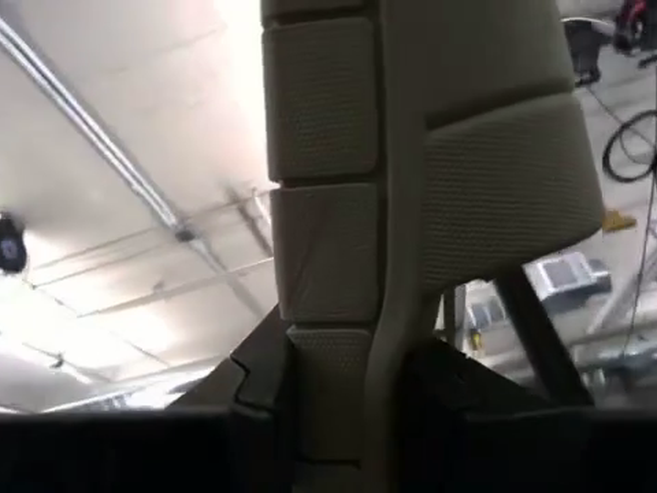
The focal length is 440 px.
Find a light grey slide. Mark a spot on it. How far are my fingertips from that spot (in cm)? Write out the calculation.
Where the fingertips would meet: at (340, 328), depth: about 11.0 cm
Light grey slide: at (430, 165), depth: about 7.8 cm
Ahead = object depth - fingertip depth = 7.8 - 11.0 = -3.2 cm
Right of the fingertips: about 1.3 cm
Down from the fingertips: about -3.4 cm
Total distance = sqrt(ahead^2 + right^2 + down^2) = sqrt((-3.2)^2 + 1.3^2 + (-3.4)^2) = 4.8 cm
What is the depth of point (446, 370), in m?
0.070
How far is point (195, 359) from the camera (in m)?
4.350
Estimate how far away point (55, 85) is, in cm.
197.1
